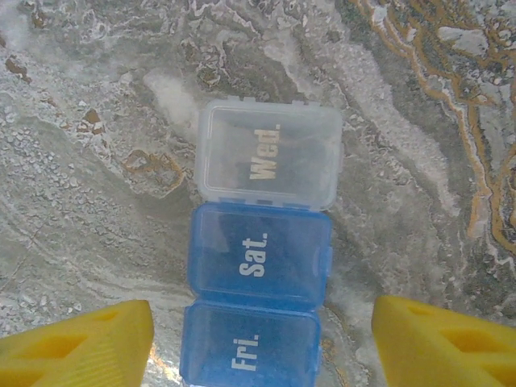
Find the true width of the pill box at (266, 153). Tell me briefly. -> Somewhere near 3 cm.
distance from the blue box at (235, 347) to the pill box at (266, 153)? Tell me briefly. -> Close to 6 cm.
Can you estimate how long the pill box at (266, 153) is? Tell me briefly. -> I'd guess 4 cm.
